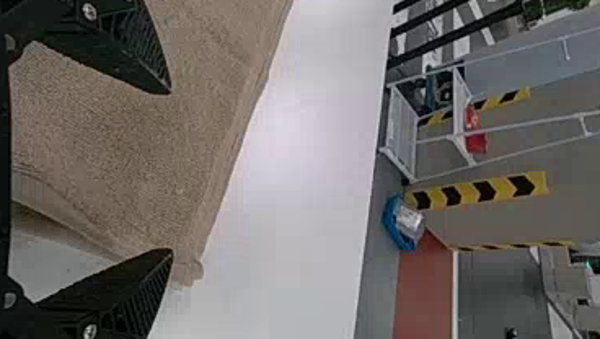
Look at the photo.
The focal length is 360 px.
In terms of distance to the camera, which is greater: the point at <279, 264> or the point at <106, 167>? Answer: point at <279, 264>
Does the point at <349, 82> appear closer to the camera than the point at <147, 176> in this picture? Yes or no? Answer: No.
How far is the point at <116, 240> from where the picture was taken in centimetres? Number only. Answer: 21.6
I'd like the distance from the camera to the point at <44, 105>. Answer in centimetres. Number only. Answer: 20.4
